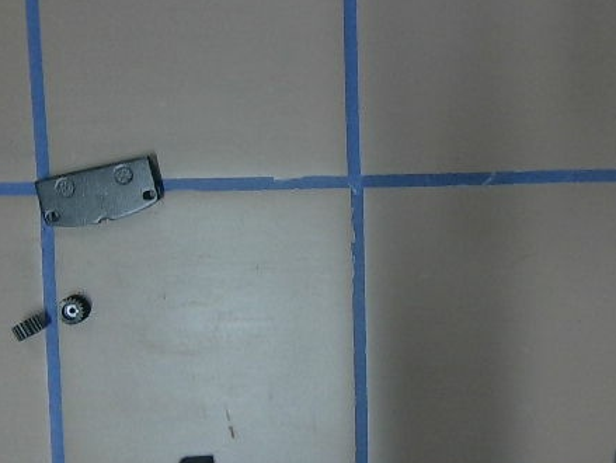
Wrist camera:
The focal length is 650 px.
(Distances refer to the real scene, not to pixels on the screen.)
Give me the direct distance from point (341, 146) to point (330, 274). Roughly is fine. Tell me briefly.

~4 inches

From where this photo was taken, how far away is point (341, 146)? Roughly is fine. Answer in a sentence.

Point (341, 146) sits about 20 inches away.

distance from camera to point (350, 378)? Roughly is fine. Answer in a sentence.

That's 20 inches.

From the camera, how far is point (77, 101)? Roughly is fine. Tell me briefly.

About 20 inches.

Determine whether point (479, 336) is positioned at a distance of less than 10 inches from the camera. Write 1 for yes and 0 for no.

0

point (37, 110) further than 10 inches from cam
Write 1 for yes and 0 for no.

1

